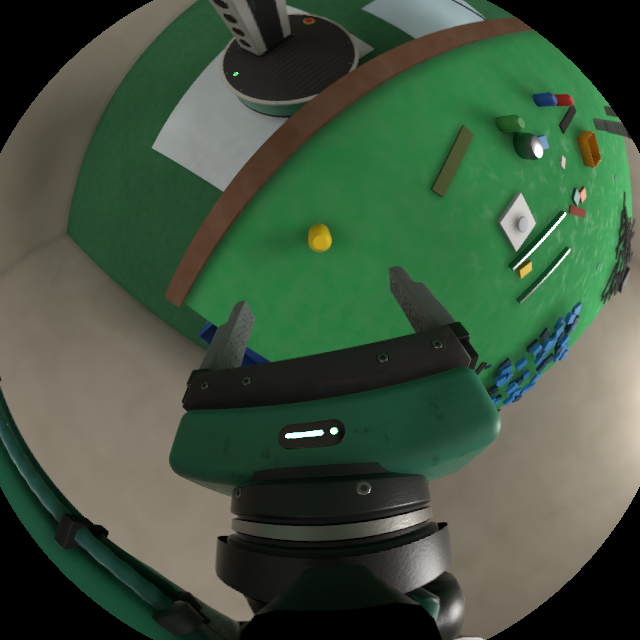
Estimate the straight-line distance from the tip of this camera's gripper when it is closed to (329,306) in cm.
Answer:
33.6

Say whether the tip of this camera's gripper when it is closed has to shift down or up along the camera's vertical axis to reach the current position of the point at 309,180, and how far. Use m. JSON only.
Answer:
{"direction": "up", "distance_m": 0.233}

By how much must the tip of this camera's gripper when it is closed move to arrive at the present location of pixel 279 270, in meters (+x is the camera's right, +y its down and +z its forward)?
(-0.083, -0.084, 0.279)

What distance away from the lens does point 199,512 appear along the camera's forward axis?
0.77 metres

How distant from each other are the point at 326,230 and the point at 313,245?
39 millimetres

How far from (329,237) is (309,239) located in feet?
0.11

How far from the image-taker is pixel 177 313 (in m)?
1.40

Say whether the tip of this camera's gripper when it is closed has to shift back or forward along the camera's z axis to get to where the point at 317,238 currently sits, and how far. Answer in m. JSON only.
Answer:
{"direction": "forward", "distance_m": 0.177}

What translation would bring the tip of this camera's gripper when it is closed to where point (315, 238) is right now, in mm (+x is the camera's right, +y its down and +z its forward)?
(-6, -114, 177)

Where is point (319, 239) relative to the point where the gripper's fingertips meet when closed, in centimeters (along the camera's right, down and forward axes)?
(0.1, -11.3, 17.8)

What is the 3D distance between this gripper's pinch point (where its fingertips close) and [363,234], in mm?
295

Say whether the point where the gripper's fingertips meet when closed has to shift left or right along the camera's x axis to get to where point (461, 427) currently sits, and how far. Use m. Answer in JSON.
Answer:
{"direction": "right", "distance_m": 0.038}

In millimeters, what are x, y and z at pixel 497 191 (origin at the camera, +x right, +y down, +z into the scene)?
(411, -298, 321)

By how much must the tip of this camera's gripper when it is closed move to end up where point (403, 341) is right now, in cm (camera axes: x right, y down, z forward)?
(3.2, 2.7, -8.9)

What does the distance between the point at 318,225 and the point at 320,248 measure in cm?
5.9

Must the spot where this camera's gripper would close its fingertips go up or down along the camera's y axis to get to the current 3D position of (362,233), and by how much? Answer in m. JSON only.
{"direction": "up", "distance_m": 0.151}

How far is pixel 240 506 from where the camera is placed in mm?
37

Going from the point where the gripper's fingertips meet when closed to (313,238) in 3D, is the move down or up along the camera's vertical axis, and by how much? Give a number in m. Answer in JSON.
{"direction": "up", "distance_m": 0.115}

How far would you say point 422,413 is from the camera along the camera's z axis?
0.05 meters

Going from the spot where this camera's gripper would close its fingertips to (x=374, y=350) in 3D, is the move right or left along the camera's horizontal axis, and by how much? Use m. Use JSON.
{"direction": "right", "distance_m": 0.021}
